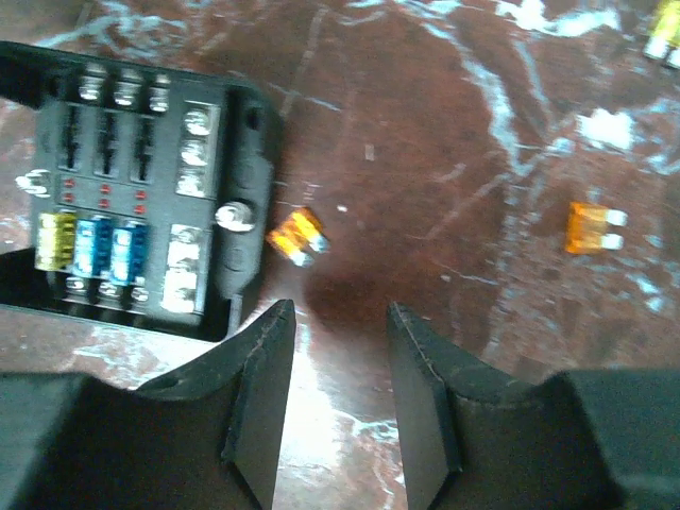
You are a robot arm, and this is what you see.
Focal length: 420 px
What's the additional depth of point x=313, y=339 compared with the fuse box at x=139, y=191? A rough figure will do. -> Around 3 centimetres.
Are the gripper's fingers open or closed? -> Open
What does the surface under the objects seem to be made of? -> It looks like brown marble or a marble-patterned material.
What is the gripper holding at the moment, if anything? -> Nothing
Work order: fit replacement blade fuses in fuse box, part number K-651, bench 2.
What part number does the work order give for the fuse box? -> The work order gives the part number K-651.
How far is point x=663, y=155 located from the fuse box at x=139, y=191? A rough figure will do. -> Around 19 centimetres.
